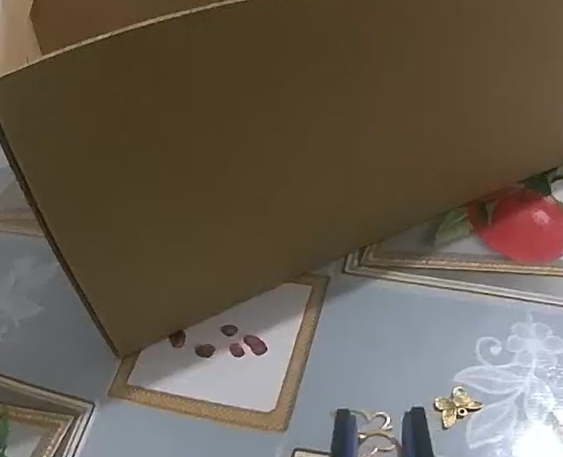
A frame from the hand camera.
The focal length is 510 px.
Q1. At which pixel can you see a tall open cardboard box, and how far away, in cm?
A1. column 337, row 111, 14.4 centimeters

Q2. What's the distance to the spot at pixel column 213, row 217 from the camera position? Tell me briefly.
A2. Close to 14.9 centimeters.

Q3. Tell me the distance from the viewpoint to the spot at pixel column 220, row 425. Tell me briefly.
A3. 14.8 centimeters.

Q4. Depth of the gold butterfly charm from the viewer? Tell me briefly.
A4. It's 14.2 centimeters away.

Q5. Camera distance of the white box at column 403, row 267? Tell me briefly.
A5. I can't tell, because I don't see any white box.

